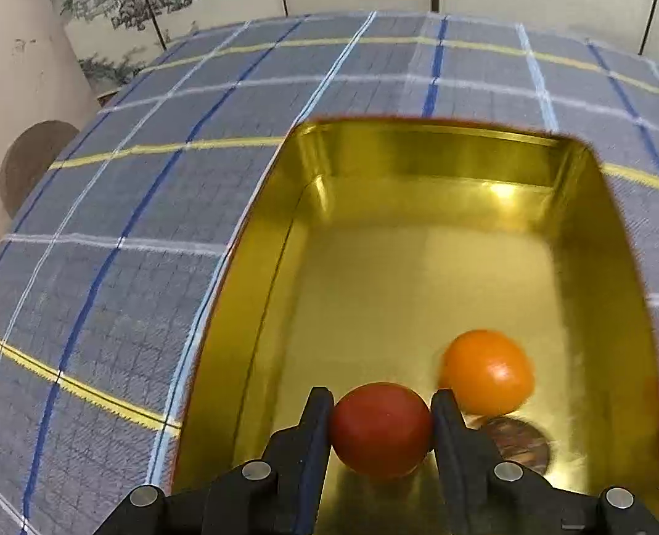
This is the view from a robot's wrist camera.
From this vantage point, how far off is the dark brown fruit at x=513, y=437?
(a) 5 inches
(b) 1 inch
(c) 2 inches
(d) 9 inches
a
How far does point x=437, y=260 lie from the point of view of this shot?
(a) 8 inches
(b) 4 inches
a
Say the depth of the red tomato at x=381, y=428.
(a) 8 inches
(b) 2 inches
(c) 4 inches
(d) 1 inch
c
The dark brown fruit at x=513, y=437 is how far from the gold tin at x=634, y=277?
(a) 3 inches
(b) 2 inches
a
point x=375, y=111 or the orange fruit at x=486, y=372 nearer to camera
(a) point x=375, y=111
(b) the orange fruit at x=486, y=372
b
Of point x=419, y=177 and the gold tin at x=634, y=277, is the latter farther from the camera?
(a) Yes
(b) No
b
